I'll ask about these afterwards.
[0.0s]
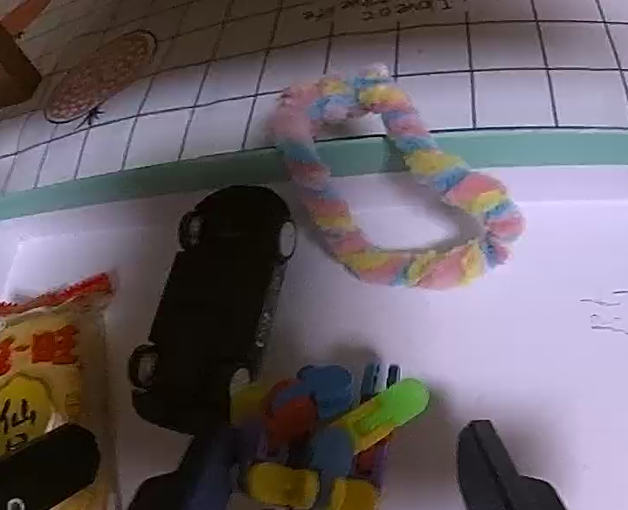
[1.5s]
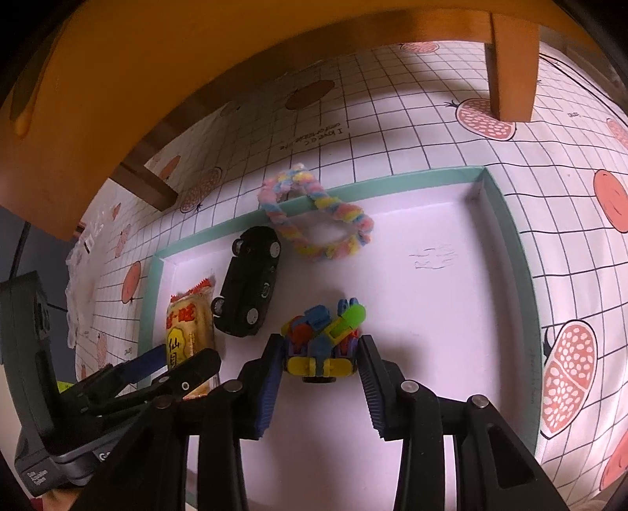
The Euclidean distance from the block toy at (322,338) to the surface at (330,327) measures 0.006 metres.
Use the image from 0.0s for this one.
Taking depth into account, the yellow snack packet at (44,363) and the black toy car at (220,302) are 0.065 metres apart.
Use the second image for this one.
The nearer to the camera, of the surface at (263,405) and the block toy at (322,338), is the surface at (263,405).
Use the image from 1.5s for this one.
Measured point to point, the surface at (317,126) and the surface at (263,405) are 0.240 metres apart.
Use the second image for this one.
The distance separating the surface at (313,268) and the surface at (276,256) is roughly 0.026 metres.
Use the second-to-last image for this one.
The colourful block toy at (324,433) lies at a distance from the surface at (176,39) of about 0.217 metres.
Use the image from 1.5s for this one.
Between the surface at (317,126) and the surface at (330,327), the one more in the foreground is the surface at (330,327).
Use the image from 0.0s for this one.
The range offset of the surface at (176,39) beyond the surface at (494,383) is 0.119 metres.
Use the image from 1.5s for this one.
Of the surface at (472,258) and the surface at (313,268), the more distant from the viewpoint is the surface at (313,268).
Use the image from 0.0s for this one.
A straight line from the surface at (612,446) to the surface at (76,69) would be 0.312 metres long.
